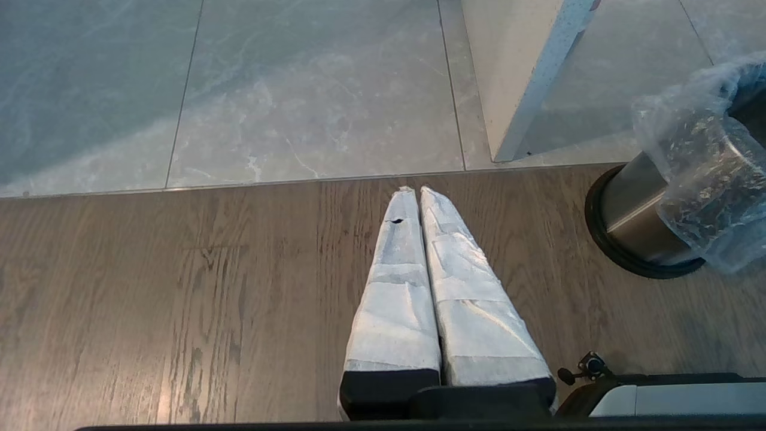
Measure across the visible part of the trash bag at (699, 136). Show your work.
Real span ≈ 24.0 cm
Edges: (699, 70), (699, 254)
Apparent span = 254 - 70 = 184 px
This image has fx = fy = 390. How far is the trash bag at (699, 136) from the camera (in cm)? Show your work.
Distance from the camera = focal length * real span / apparent span = 390 * 24.0 / 184 = 50.9 cm
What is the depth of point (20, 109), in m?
0.890
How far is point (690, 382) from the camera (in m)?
0.422
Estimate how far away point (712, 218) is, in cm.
48.3
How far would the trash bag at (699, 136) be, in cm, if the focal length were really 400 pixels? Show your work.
Distance from the camera = focal length * real span / apparent span = 400 * 24.0 / 184 = 52.2 cm
